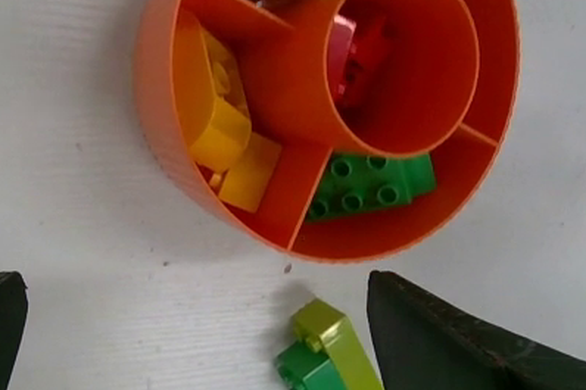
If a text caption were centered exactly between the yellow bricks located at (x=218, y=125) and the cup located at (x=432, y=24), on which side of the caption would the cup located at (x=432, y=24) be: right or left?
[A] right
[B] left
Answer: [A] right
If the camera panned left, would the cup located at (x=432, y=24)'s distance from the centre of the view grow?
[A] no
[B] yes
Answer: [B] yes
